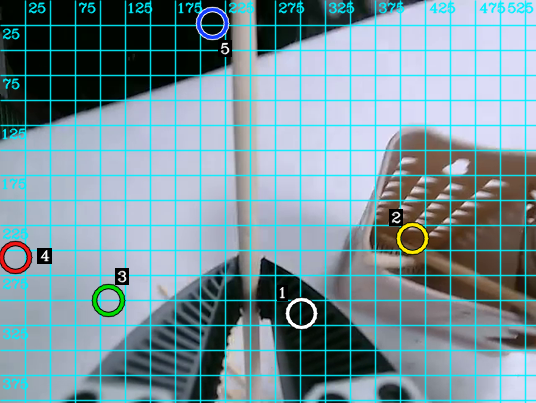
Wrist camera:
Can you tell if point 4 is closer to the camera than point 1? no
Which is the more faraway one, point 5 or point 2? point 5
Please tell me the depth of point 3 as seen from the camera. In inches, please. about 12.9 inches
